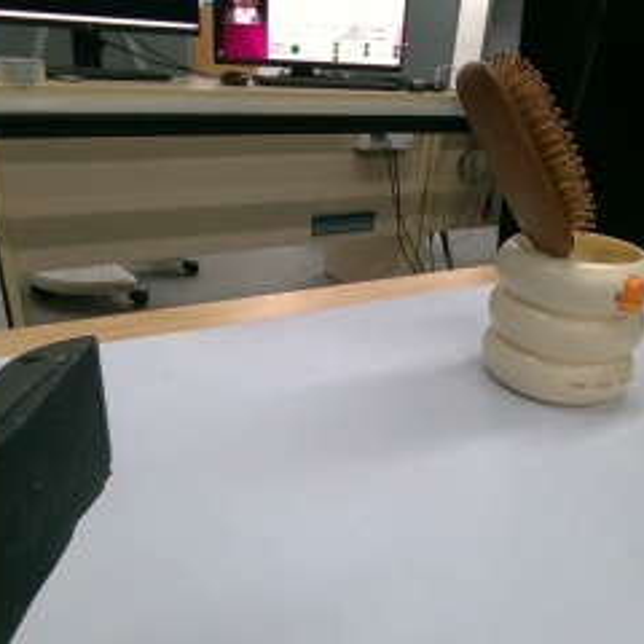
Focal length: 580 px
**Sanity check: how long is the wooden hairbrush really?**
Approximately 117 millimeters.

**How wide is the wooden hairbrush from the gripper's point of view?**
Approximately 46 millimeters.

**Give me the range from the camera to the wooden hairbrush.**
Approximately 320 millimeters.

